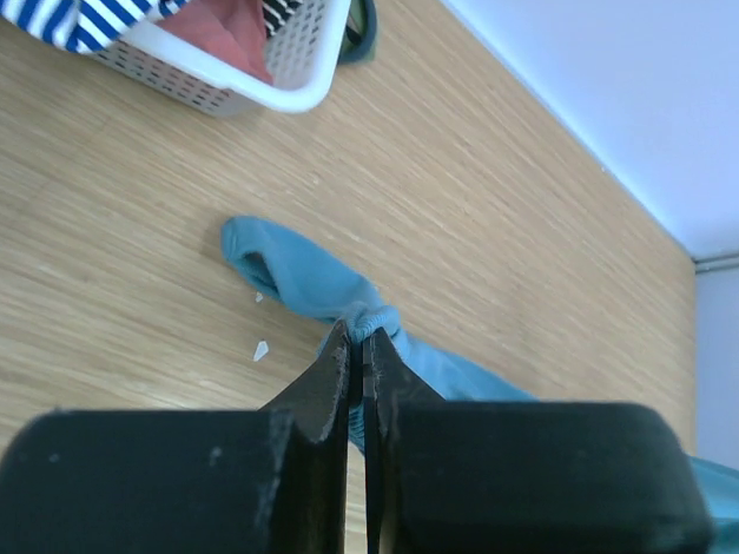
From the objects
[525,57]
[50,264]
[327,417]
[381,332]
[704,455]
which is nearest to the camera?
[327,417]

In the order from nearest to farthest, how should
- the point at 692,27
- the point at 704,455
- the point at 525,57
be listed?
the point at 692,27
the point at 525,57
the point at 704,455

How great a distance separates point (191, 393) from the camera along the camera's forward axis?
1.038ft

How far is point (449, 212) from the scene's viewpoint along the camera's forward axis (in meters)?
0.498

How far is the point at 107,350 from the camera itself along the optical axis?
29.2 cm

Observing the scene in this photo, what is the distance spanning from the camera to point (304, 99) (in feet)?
0.942

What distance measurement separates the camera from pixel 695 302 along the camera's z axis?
0.851 m

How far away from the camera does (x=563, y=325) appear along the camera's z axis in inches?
22.96

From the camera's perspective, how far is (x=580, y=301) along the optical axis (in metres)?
0.615

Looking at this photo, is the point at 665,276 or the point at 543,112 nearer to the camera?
the point at 543,112

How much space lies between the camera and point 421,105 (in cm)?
50.2

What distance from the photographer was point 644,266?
29.26 inches

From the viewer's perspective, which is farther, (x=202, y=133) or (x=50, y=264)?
(x=202, y=133)

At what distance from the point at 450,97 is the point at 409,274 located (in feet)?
0.751

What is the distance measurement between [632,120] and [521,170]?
0.223 m

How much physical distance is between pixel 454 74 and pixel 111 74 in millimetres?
373

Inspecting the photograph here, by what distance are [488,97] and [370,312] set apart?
514mm

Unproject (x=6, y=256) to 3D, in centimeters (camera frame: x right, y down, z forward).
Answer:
(-21.4, -1.2, 27.1)

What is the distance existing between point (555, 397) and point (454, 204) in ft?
0.857

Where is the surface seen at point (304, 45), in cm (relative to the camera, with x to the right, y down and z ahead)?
(-4.5, -16.1, 32.1)

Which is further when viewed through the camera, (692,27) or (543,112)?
(543,112)

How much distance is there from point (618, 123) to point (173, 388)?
0.690 meters

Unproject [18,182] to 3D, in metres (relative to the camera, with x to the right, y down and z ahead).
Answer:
(-0.215, -0.058, 0.281)
